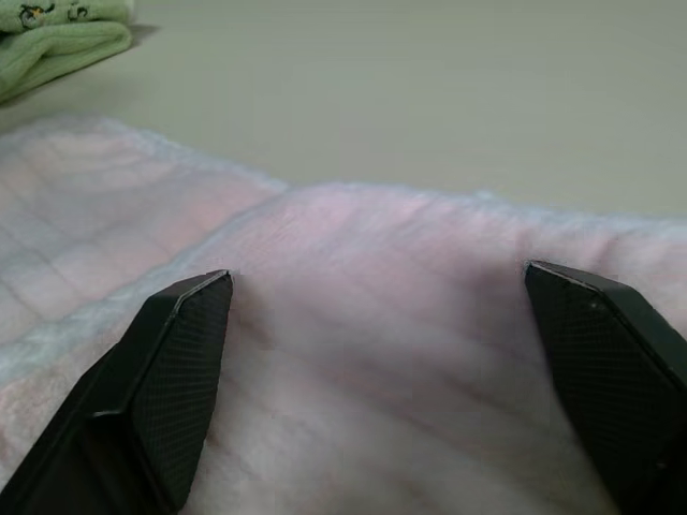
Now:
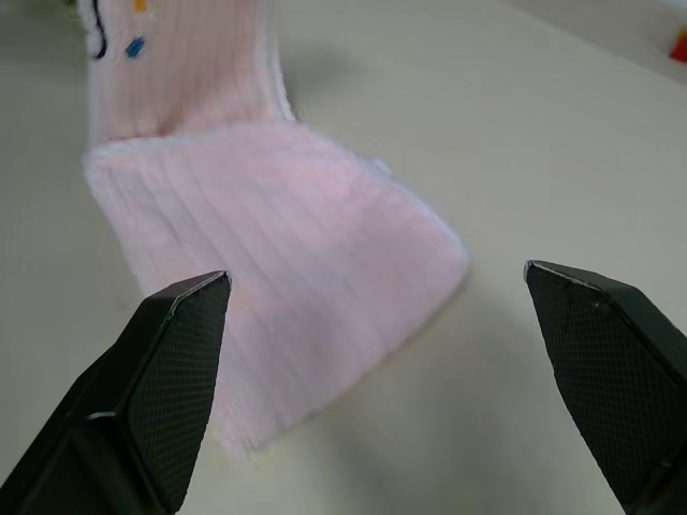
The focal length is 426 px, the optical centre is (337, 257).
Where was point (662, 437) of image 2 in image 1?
on the gripper
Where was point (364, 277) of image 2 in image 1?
hidden
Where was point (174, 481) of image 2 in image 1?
on the gripper
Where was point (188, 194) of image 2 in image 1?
hidden
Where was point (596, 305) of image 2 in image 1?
on the gripper
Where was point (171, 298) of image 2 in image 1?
on the gripper
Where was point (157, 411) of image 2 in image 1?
on the gripper
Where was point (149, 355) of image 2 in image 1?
on the gripper
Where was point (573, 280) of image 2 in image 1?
on the gripper
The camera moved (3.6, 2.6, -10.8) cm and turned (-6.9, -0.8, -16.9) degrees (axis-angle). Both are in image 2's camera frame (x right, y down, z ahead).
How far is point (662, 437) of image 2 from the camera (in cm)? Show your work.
Same point in image 1: it moves with the camera, so can't triangulate
Depth ~ 6.0 cm
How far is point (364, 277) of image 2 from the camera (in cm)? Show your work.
Same point in image 1: hidden, so can't triangulate
Depth ~ 21.1 cm
